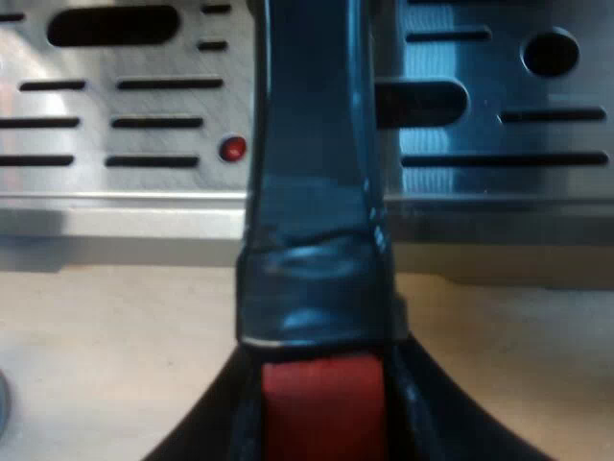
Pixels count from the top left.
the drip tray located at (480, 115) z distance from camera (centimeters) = 20.4
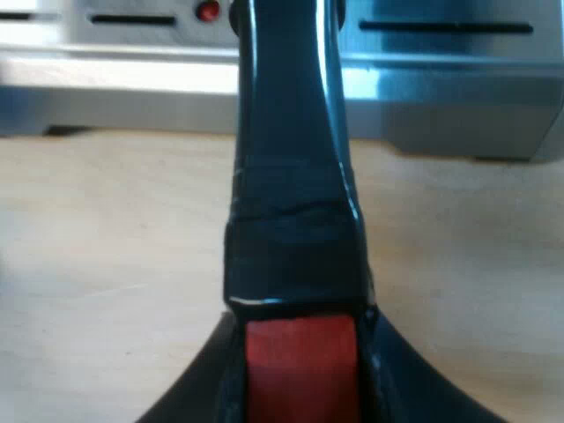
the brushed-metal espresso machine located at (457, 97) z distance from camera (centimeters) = 21.2
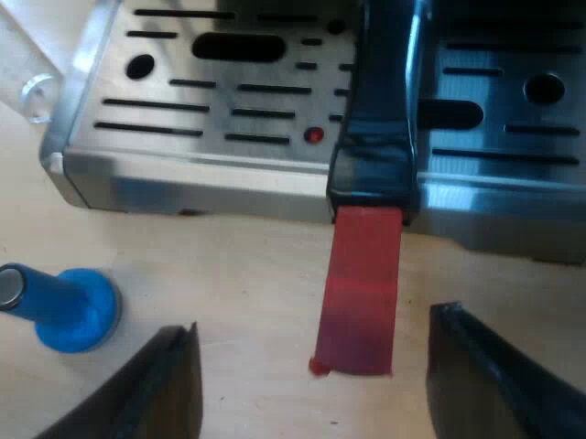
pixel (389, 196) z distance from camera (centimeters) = 16.1
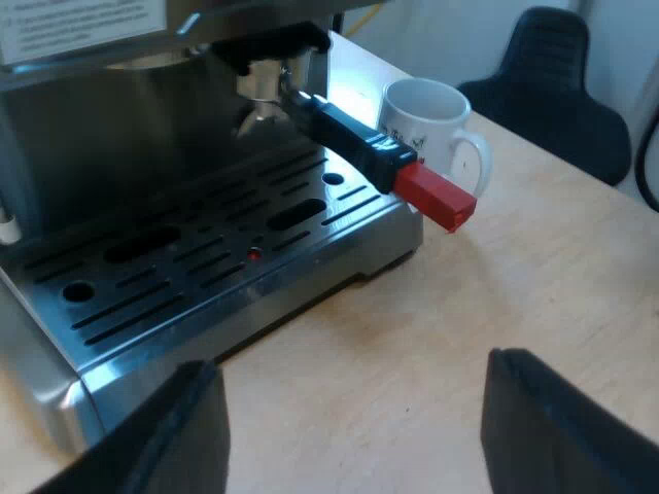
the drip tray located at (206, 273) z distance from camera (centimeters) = 42.0
